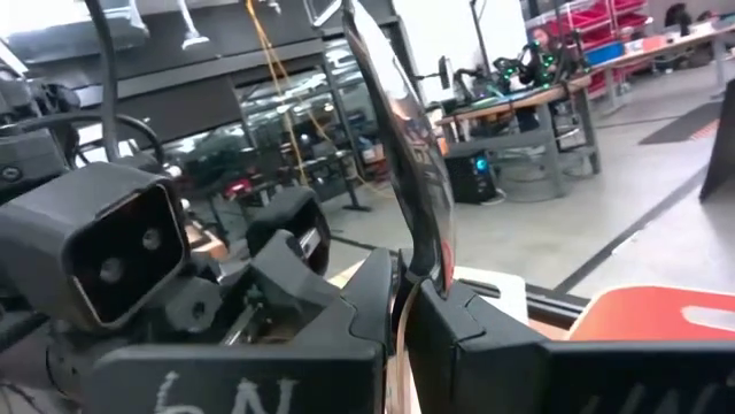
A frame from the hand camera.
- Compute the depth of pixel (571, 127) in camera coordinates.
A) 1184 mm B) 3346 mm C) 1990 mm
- B) 3346 mm
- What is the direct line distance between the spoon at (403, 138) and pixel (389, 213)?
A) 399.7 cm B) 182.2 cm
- A) 399.7 cm
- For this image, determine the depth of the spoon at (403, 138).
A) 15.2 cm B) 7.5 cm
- B) 7.5 cm
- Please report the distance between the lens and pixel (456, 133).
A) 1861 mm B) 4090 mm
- B) 4090 mm
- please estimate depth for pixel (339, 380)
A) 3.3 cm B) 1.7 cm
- A) 3.3 cm
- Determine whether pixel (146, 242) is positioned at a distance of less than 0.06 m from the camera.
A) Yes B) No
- B) No
